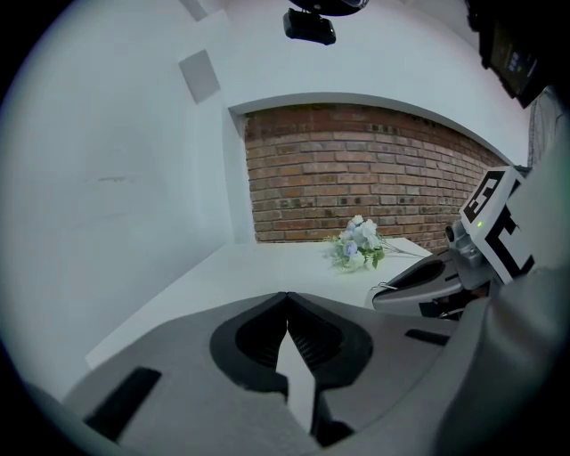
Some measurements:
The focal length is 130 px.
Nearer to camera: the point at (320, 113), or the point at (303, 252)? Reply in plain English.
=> The point at (303, 252) is in front.
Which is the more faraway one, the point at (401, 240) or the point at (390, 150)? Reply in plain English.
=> The point at (390, 150) is the farther one.
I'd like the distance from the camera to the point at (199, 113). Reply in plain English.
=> It's 0.452 m away.
